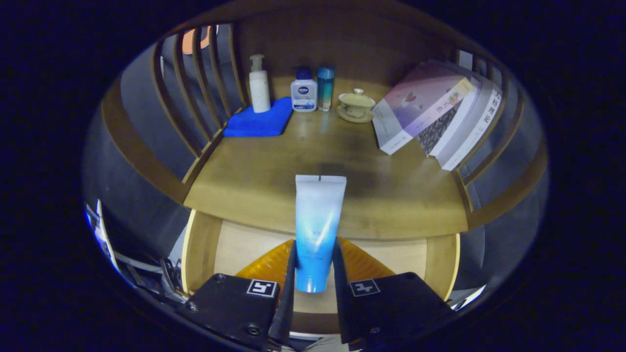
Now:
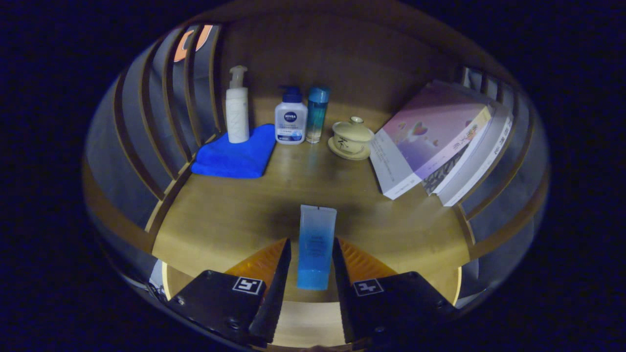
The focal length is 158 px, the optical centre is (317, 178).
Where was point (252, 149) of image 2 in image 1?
[273, 115]
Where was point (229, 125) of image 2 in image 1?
[253, 99]
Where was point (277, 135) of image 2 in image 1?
[293, 104]
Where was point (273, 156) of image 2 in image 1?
[290, 120]
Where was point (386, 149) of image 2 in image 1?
[384, 113]
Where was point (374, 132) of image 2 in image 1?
[377, 101]
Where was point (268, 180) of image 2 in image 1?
[286, 137]
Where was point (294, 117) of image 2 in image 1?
[306, 90]
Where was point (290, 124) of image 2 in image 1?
[303, 96]
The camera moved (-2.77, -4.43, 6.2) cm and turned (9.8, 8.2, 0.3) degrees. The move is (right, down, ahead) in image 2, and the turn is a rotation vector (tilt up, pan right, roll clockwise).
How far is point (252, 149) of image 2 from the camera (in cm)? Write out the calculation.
Match in image 1: (273, 115)
Lens distortion: too large to triangulate
Depth by eye ≈ 26.5 cm
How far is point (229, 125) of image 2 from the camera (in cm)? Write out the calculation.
Match in image 1: (253, 99)
Lens distortion: too large to triangulate
Depth by eye ≈ 25.8 cm
